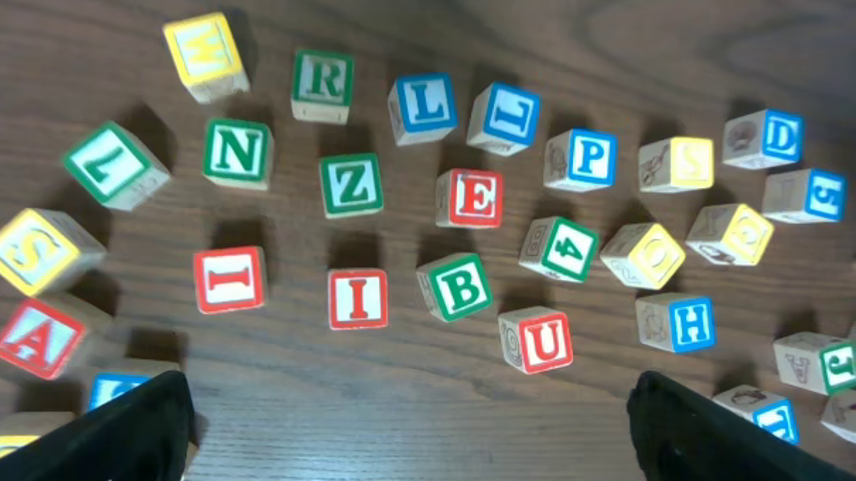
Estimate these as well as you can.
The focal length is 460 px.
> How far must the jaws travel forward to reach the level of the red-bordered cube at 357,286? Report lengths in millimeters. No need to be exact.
Approximately 132 mm.
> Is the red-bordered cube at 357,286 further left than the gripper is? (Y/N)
Y.
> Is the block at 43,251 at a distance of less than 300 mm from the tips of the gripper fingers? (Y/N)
Y.
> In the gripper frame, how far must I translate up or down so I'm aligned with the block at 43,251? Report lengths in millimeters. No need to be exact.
Down: 26 mm.
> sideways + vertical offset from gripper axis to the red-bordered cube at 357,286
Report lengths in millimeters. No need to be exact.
Left: 25 mm and down: 56 mm.
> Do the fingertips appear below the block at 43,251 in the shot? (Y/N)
Y.
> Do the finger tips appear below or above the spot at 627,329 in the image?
Below.
